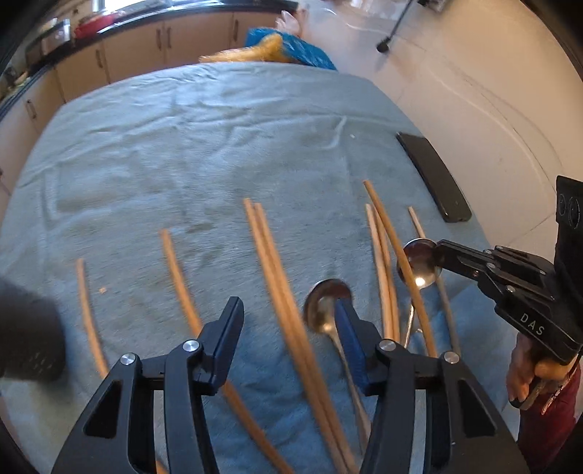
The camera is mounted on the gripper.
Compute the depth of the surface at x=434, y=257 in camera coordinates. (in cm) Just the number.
14.7
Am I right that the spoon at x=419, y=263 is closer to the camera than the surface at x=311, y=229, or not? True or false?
true
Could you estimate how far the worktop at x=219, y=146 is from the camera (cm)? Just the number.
20.8
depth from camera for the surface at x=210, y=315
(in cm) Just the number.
14.1
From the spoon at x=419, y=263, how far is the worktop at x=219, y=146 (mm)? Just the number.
216
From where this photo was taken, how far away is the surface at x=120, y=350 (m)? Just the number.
0.112
